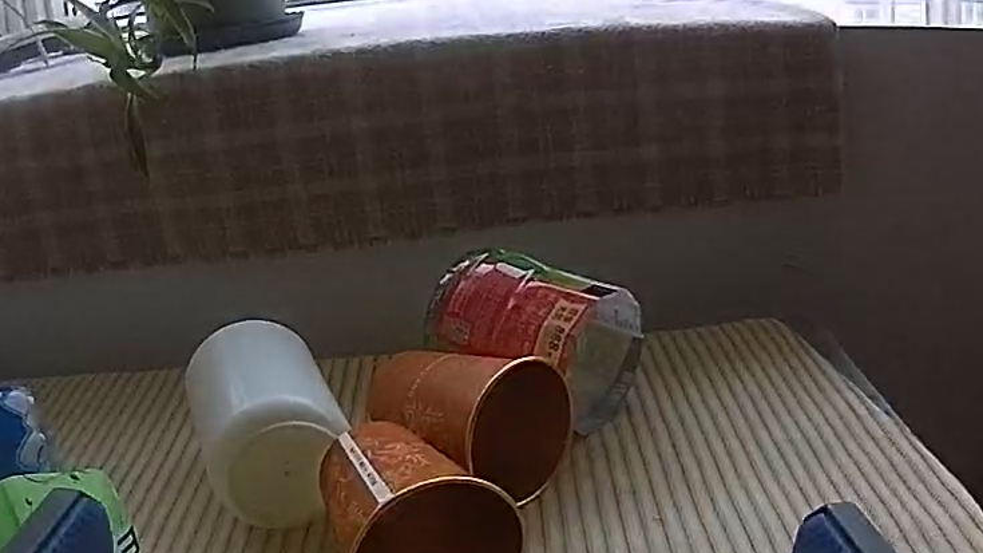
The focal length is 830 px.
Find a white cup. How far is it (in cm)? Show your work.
Pixel: (256, 391)
Opposite edges: (200, 441), (338, 404)
Apparent size = √((338 − 200)² + (441 − 404)²) = 143 px
Physical size ≈ 6.6 cm
Depth = focal length × physical size / apparent size = 830 × 6.6 / 143 = 38.3 cm
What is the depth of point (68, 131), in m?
0.534
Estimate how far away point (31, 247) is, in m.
0.560
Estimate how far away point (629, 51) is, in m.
0.529
